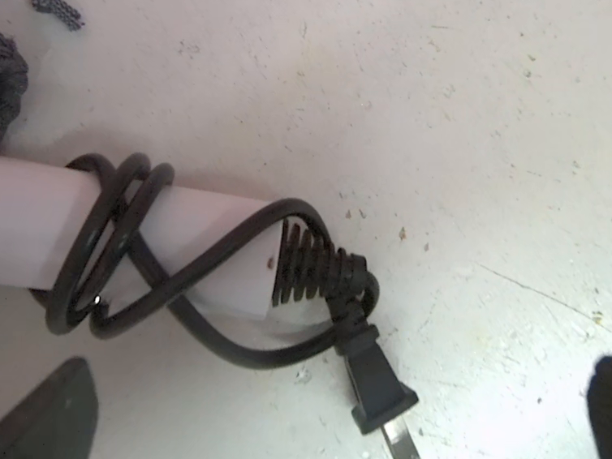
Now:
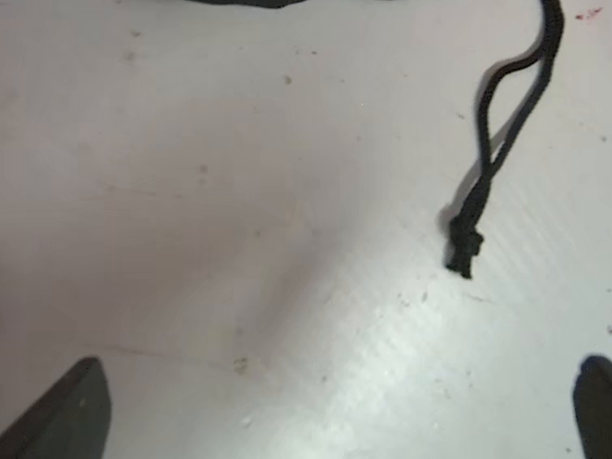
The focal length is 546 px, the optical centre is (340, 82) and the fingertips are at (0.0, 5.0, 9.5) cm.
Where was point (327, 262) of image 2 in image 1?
out of view
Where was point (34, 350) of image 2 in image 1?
[461, 267]
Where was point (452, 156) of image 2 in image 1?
out of view
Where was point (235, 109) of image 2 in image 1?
[600, 123]
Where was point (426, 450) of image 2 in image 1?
out of view
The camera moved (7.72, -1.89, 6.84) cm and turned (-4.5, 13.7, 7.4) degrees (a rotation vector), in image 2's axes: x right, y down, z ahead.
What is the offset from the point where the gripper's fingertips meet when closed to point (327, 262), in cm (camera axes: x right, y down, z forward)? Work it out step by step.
Same point in image 1: out of view, so can't triangulate
Estimated depth ≈ 15.8 cm
Right of the camera ≈ -0.4 cm
Down from the camera ≈ 4.9 cm
Offset = (right, down, depth) − fingertips = (-0.4, 4.9, 15.8) − (0.0, 5.0, 9.5) = (-0.4, -0.1, 6.3) cm
Between the fingers? no
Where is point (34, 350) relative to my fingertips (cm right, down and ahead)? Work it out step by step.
Same point in image 1: (461, 267)
Lens distortion: small
Without the rotation = (461, 267) rotated by (4.5, -13.7, -7.4) degrees = (347, 208)
Parallax in x = 347 − 34 = 313 px
Pixels from centre = 347 − 340 = 7 px
Depth = (focal length × move right − pixels from centre × move ahead) / parallax = (546 × 7.72 − 7 × 6.84) / 313 = (4215.12 − 47.88) / 313 = 4167.24 / 313 = 13.3 cm
Right of the camera ≈ -7.5 cm
Down from the camera ≈ 6.1 cm
Offset = (right, down, depth) − fingertips = (-7.5, 6.1, 13.3) − (0.0, 5.0, 9.5) = (-7.5, 1.1, 3.8) cm
Between the fingers? no
